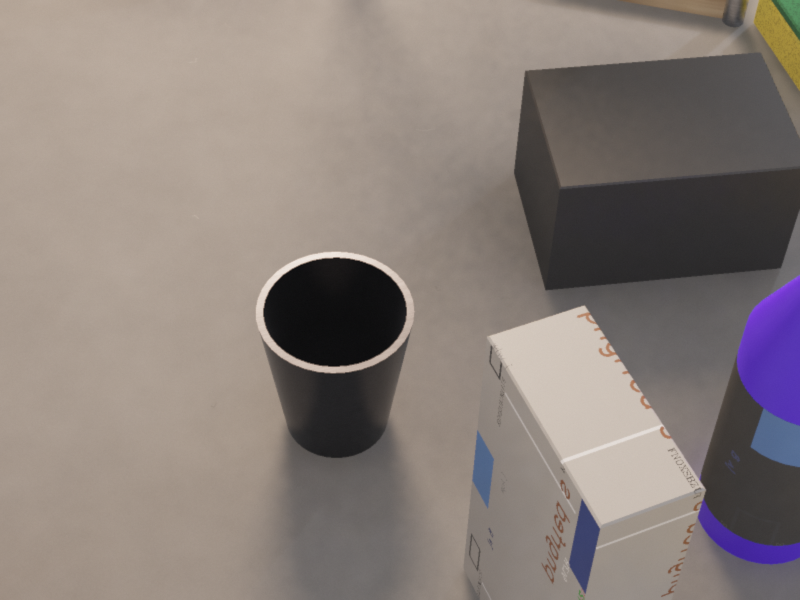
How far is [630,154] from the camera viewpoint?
709 mm

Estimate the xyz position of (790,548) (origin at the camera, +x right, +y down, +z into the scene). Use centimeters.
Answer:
(16.6, 10.5, 64.1)

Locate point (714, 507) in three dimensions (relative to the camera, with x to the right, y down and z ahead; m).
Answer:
(0.134, 0.088, 0.643)

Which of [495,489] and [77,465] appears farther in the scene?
[77,465]

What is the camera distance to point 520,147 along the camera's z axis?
777 millimetres

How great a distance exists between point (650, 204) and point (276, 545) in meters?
0.24

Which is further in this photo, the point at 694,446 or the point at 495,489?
the point at 694,446

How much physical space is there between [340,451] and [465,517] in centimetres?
6.3

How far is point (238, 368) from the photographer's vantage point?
0.71 meters

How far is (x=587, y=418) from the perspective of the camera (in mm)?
503

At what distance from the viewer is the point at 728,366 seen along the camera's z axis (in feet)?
2.36

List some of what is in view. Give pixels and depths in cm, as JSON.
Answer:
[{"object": "cup", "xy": [335, 331], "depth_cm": 68.7}]

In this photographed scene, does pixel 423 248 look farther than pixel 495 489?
Yes

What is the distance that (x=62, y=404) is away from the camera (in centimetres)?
69.7

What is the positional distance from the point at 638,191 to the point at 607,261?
48mm

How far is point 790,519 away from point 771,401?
73 millimetres

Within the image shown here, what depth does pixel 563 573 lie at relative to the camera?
20.57 inches

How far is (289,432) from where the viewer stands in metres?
0.69
